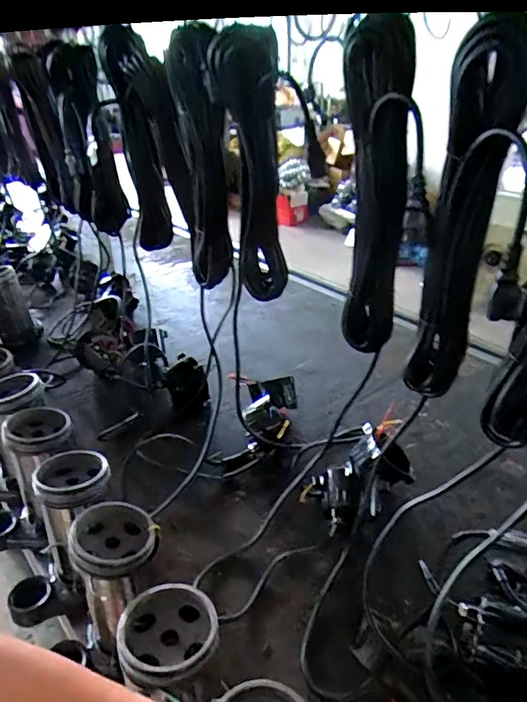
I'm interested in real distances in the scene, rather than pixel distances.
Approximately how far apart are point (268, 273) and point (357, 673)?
1.742ft

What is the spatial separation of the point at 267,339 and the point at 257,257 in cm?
69.5

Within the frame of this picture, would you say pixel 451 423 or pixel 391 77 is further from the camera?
pixel 451 423

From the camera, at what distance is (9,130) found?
1080 millimetres

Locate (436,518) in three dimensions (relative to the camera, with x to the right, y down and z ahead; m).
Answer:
(0.275, 0.266, 0.812)

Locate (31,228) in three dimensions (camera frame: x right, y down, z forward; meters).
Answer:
(-0.966, -0.509, 2.132)

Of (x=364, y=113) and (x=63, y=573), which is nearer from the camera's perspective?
(x=364, y=113)

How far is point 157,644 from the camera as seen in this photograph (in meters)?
0.48

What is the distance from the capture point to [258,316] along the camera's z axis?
1.48 m

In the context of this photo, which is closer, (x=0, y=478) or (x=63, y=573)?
(x=63, y=573)

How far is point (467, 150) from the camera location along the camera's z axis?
40.7cm

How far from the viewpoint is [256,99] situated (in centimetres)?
59.4

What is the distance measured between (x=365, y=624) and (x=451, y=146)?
564 millimetres

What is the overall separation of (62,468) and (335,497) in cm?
38.8

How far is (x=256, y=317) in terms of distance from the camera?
58.19 inches

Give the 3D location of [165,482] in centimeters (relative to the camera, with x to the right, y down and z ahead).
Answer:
(-16.1, 21.6, 83.9)

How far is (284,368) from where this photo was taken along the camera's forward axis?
1261 millimetres

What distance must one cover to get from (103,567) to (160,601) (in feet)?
0.24

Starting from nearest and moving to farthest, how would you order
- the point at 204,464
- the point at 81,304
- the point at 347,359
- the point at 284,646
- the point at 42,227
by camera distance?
the point at 284,646
the point at 204,464
the point at 347,359
the point at 81,304
the point at 42,227

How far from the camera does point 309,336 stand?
1300 millimetres

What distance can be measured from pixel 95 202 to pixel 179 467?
587 millimetres

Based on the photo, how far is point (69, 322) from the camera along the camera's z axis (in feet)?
4.66

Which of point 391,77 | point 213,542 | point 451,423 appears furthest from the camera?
point 451,423
